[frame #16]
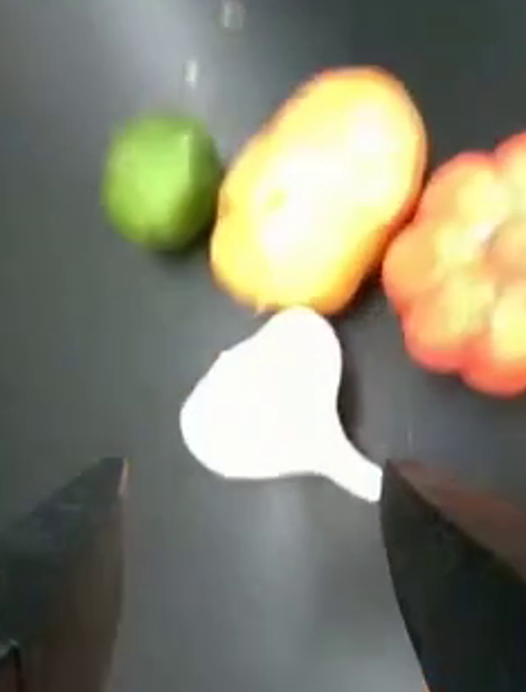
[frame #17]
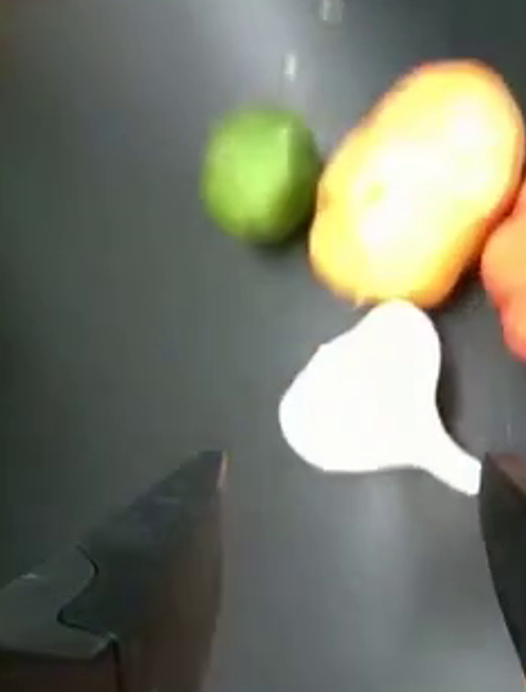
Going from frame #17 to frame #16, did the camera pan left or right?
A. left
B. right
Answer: B
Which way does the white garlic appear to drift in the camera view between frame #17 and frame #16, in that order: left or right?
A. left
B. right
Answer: A
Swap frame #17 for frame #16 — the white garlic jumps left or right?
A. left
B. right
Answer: A
